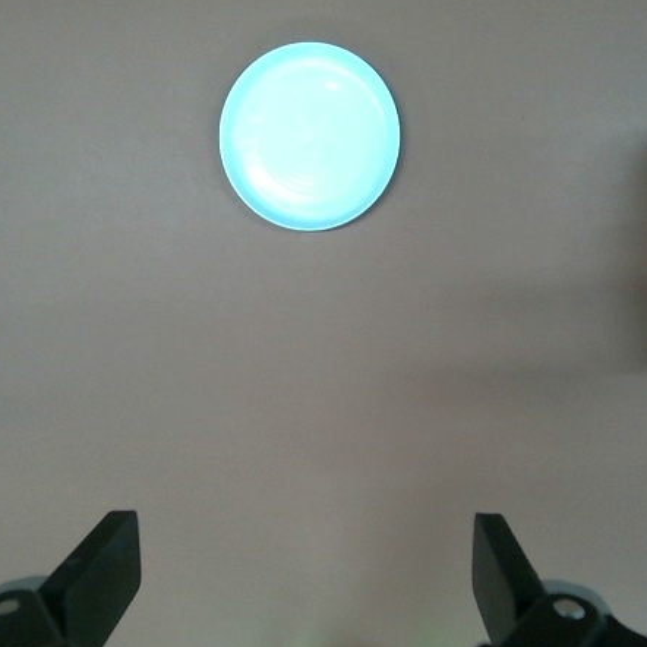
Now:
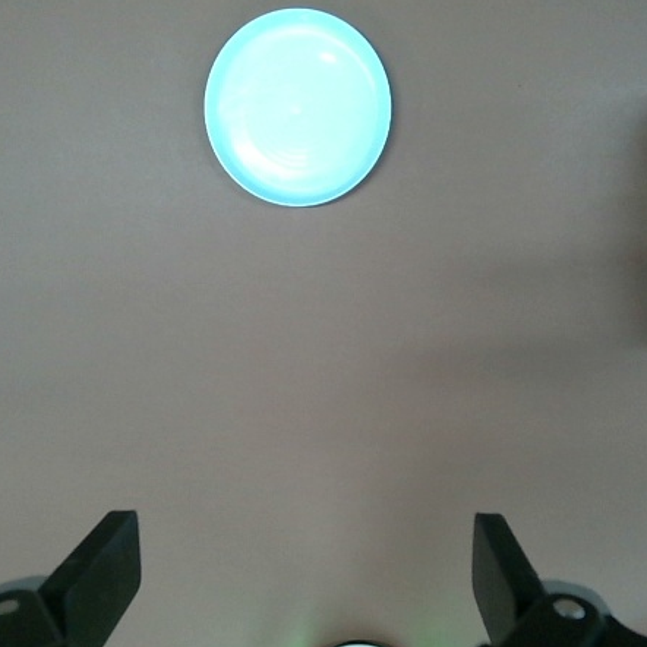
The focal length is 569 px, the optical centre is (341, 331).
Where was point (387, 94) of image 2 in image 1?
[396, 125]
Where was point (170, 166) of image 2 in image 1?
[184, 190]
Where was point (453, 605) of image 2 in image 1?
[455, 629]
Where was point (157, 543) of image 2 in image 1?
[160, 562]
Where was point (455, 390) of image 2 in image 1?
[460, 412]
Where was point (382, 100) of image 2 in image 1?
[391, 131]
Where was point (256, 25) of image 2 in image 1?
[272, 57]
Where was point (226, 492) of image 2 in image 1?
[230, 511]
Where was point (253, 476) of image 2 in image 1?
[258, 496]
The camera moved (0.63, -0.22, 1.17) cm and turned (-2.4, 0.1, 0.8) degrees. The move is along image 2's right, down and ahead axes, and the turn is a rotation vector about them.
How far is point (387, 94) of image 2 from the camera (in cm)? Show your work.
Match in image 1: (396, 125)
Lens distortion: small
Without the rotation = (396, 125) rotated by (2.4, -0.1, -0.8) degrees = (393, 97)
Parallax in x = 393 - 387 = 6 px, too small to triangulate
Depth by eye: about 55.3 cm
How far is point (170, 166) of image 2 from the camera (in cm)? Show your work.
Match in image 1: (184, 190)
Lens distortion: small
Without the rotation = (184, 190) rotated by (2.4, -0.1, -0.8) degrees = (179, 167)
Parallax in x = 179 - 170 = 9 px, too small to triangulate
Depth by eye: about 59.2 cm
